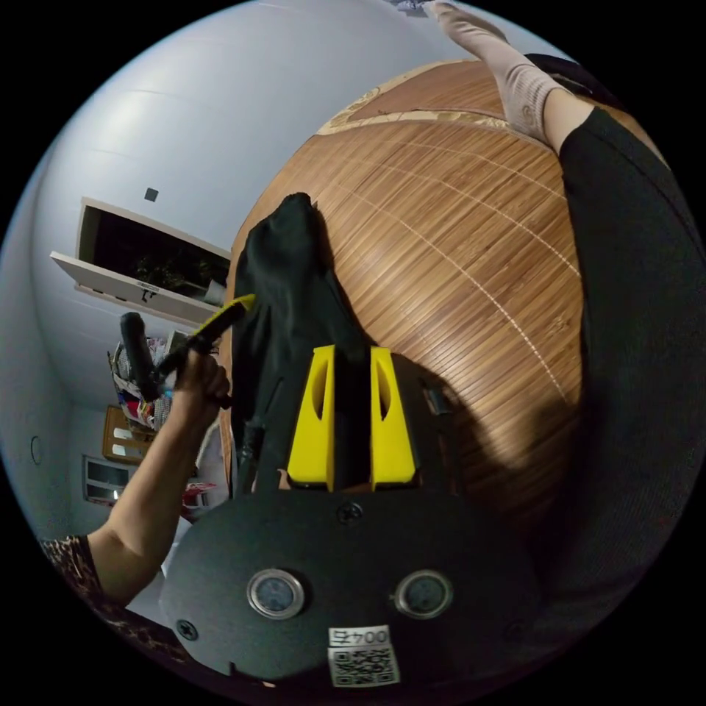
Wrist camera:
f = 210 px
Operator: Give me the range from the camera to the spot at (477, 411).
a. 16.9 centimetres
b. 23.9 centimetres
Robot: a
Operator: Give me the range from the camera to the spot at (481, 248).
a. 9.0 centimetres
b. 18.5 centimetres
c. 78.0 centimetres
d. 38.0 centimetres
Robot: b
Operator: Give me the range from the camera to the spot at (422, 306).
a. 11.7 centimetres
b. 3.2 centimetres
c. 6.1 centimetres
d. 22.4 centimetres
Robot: d
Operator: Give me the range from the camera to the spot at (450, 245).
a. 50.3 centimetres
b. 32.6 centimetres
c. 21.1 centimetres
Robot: c
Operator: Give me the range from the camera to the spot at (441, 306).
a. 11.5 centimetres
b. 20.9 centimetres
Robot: b
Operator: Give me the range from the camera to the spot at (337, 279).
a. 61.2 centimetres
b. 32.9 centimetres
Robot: b
